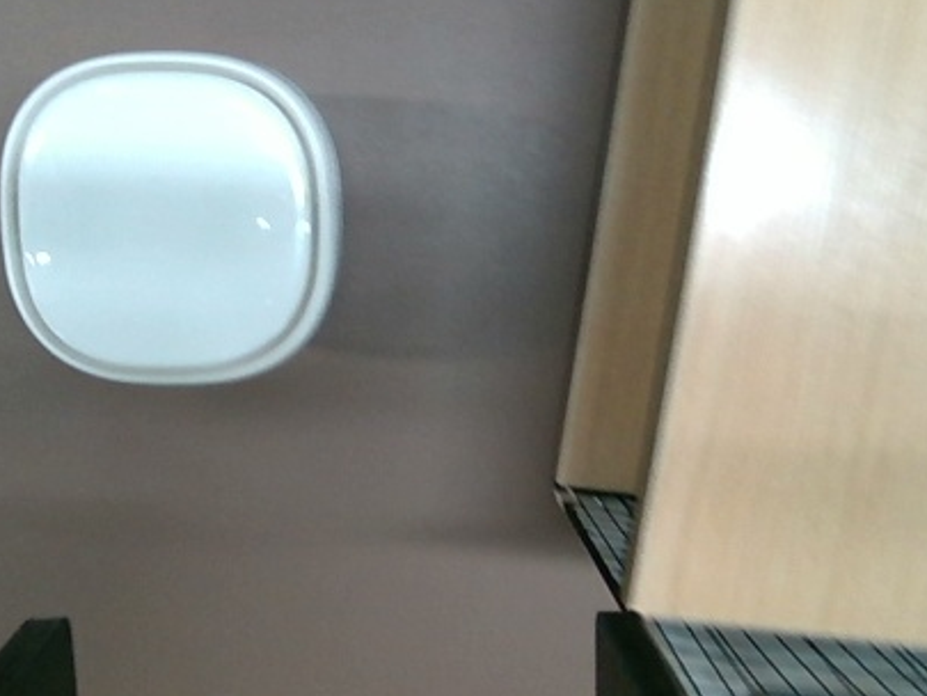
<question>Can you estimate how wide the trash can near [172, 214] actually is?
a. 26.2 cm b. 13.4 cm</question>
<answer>b. 13.4 cm</answer>
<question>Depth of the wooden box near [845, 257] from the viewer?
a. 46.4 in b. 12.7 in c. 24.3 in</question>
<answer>b. 12.7 in</answer>
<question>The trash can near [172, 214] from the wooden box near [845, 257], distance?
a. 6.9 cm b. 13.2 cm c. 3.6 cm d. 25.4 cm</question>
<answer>d. 25.4 cm</answer>
